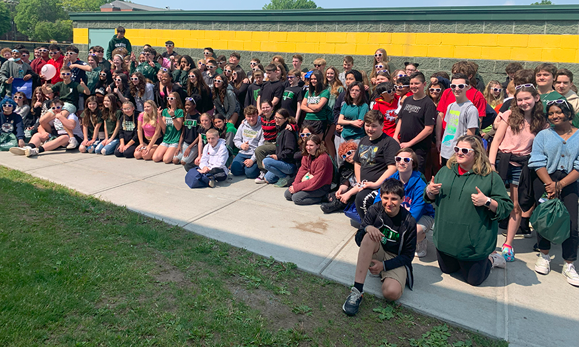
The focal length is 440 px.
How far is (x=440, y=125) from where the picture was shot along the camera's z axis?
6.27 metres

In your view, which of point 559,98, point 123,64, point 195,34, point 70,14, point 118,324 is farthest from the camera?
point 70,14

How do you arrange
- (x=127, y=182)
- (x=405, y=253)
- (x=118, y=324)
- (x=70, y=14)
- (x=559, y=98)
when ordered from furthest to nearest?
(x=70, y=14) → (x=127, y=182) → (x=559, y=98) → (x=405, y=253) → (x=118, y=324)

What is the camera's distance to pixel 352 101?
720 cm

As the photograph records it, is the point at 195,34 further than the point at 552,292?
Yes

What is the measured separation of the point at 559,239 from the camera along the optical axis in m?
4.50

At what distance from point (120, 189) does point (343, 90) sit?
420cm

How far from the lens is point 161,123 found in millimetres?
9328

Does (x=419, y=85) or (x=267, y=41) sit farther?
(x=267, y=41)

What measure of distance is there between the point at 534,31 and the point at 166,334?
9292 mm

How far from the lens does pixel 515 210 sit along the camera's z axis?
5.13 meters

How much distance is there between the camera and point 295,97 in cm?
834

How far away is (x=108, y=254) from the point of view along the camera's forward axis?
4812 mm

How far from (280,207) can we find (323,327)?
310cm

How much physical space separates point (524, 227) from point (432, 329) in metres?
2.65

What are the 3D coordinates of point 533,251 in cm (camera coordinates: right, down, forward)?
(294, 94, 532)

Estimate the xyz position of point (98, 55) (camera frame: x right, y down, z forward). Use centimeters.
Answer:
(-489, -301, 1127)

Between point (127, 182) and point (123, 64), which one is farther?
point (123, 64)

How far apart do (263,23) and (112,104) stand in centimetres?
491

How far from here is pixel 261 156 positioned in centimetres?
795

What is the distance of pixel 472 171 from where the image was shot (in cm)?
440

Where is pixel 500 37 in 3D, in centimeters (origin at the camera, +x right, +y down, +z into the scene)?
(452, -292, 944)

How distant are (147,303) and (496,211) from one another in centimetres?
332
